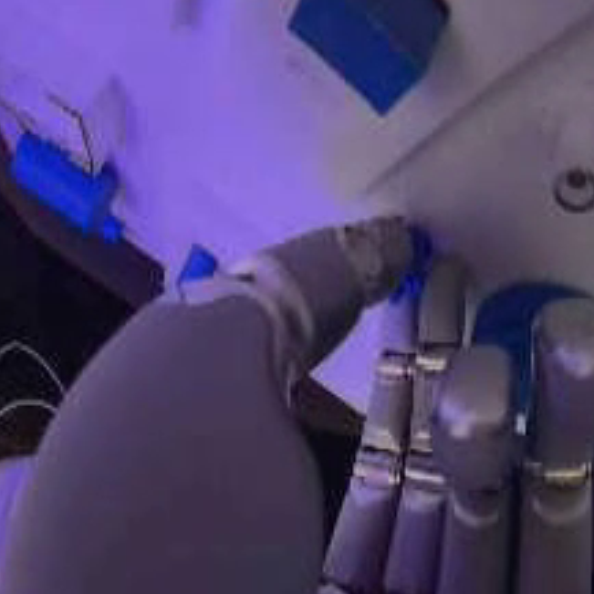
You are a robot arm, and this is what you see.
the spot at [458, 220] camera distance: 4 inches
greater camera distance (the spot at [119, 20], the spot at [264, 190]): the spot at [264, 190]
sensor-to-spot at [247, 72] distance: 4 inches
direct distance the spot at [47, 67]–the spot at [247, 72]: 4 inches
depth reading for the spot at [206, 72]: 4 inches
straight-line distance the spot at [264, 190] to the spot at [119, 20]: 3 inches
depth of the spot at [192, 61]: 4 inches
